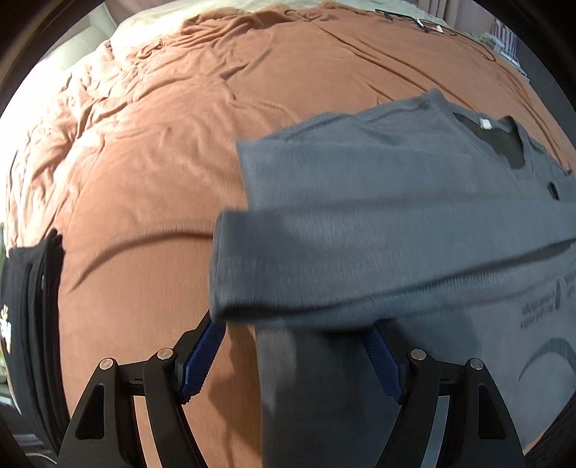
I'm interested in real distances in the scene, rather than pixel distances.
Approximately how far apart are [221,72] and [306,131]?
0.717 ft

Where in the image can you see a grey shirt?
(324,266)

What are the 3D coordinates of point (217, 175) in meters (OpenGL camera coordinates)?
(-0.056, 0.057, -0.161)

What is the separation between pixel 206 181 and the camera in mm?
161

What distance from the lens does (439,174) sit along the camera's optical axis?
0.429ft

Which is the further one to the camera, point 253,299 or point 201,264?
point 201,264

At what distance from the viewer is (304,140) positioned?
0.500 feet

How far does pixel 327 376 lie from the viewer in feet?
0.324

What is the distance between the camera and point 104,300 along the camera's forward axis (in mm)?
136

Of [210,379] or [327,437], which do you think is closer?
[327,437]

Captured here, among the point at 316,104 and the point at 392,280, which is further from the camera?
the point at 316,104

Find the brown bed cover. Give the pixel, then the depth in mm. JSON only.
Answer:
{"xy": [151, 172], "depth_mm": 178}

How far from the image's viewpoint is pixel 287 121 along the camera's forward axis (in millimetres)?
179

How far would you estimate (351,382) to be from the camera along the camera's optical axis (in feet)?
0.319

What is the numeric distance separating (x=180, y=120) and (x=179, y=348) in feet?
0.806

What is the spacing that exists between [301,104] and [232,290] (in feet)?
0.632

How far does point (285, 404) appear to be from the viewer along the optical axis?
9.3cm

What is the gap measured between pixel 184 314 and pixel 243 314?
0.061 meters

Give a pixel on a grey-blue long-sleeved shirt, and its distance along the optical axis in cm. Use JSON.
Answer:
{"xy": [378, 187], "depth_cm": 13.1}

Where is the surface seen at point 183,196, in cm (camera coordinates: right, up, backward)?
(-8.4, 4.2, -15.9)
